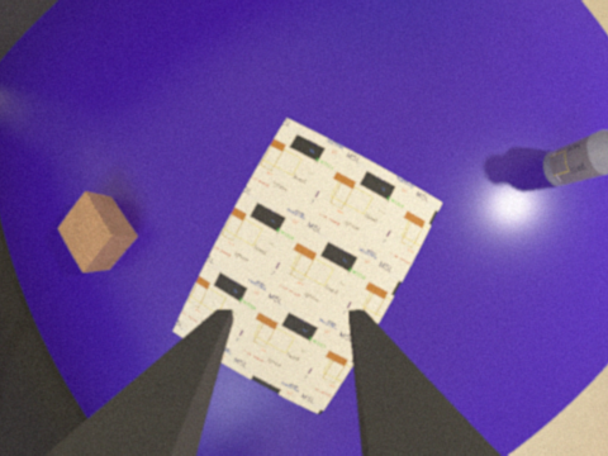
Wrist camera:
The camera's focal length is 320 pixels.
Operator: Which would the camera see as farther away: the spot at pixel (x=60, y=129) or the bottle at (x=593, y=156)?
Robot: The spot at pixel (x=60, y=129) is more distant.
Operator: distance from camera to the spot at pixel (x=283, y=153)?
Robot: Depth: 14.6 inches.
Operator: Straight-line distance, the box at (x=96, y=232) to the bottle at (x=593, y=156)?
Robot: About 22.4 inches.
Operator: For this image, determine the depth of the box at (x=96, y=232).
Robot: The depth is 12.7 inches.
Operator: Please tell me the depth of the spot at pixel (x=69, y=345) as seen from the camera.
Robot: Somewhere near 15.0 inches.
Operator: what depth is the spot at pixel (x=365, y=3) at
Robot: It's 14.7 inches away.
